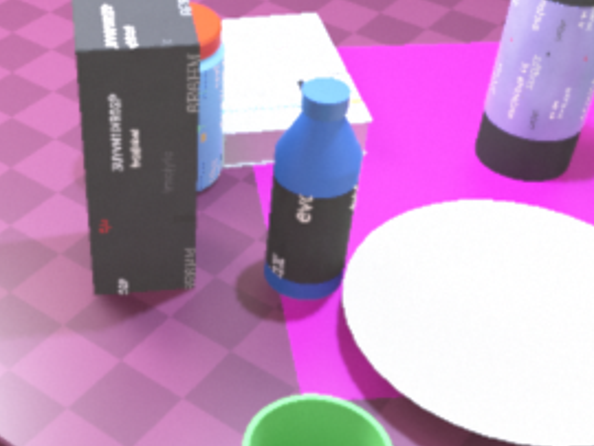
Can you tell if the box at <139, 135> is more than 93 centimetres away from the camera? (yes/no)
Answer:
no
From this vantage point, how far off is the surface at <320, 244>? In centimetres, please.
Answer:
65 centimetres
How far from the camera would you say the surface at <515, 102> is? In centimetres, please.
Answer:
77 centimetres
i need the depth for the surface at <548, 214>
In centimetres, please.
Answer:
74 centimetres
Quick one: depth of the surface at <47, 161>? In centimetres, please.
Answer:
78 centimetres
How far off is the box at <139, 135> from the surface at <320, 244>? In centimetres, please.
Answer:
14 centimetres
Estimate how far from the lens the surface at <383, 154> is. In centimetres, please.
Answer:
82 centimetres
Estimate the distance that separates the surface at <383, 154> and the surface at <548, 214>. In centimetres, please.
Answer:
15 centimetres
